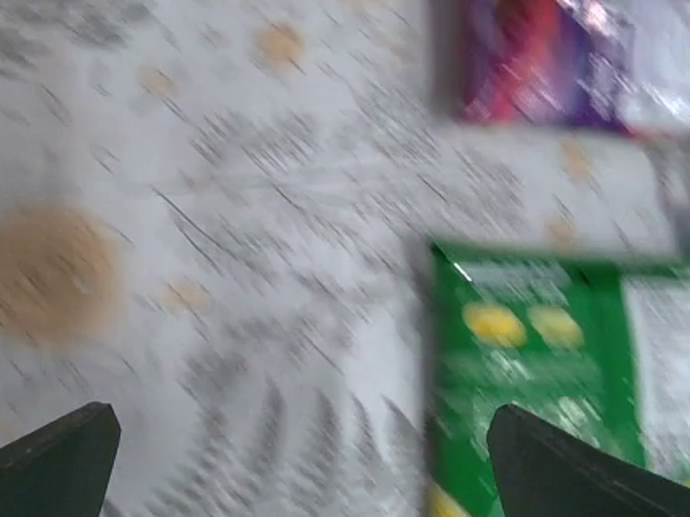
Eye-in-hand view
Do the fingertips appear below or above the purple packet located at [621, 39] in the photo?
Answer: Below
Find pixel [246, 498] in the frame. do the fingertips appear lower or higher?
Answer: Higher
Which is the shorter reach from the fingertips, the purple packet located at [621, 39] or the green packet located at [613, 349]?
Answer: The green packet
